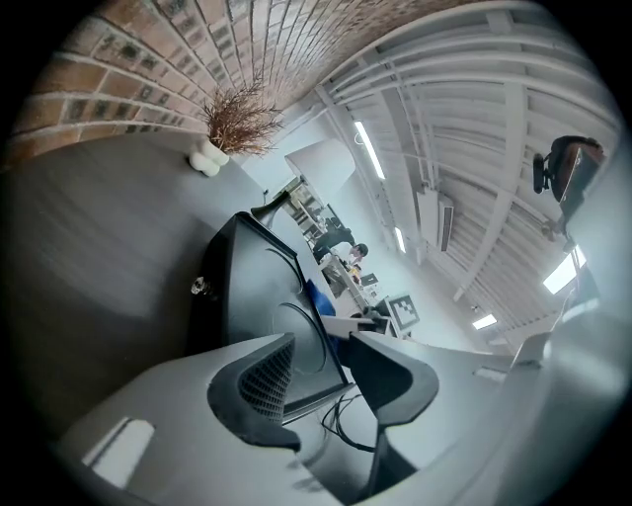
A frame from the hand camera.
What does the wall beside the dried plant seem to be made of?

Bricks and mortar

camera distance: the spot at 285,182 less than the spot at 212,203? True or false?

false

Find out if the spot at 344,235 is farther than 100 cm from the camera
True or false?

true

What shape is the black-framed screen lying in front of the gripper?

It is a flat rectangle.

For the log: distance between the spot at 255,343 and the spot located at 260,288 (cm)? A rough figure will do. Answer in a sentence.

Between the spot at 255,343 and the spot located at 260,288, the distance is 8 cm.

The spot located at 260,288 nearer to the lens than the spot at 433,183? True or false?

true

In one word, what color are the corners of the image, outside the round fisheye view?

Black

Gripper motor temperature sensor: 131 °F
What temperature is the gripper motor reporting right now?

131 °F

